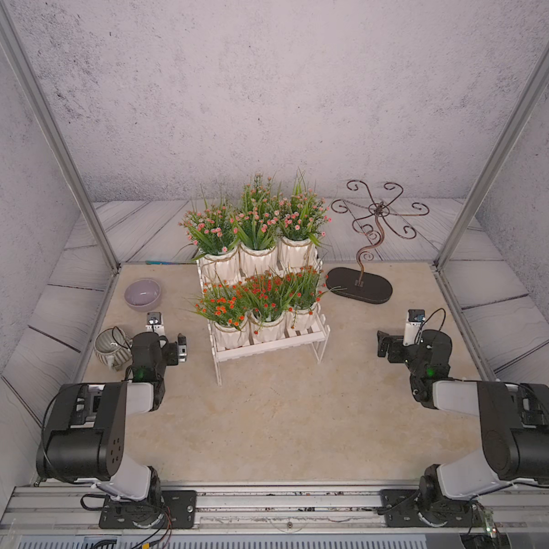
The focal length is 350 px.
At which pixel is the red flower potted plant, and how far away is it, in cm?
(302, 310), 83.2 cm
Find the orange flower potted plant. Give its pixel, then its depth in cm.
(225, 304), 75.8 cm
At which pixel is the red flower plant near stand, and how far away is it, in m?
(265, 297), 0.766 m
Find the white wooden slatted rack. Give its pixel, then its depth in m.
(314, 338), 0.880 m
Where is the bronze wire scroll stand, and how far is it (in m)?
(350, 284), 1.141 m
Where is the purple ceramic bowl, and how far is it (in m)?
(142, 295), 1.116 m
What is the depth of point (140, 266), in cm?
125.0
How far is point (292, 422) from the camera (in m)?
0.87
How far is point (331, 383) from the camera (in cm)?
94.0
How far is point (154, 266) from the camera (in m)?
1.25
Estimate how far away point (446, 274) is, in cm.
126.0
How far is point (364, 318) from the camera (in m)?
1.08
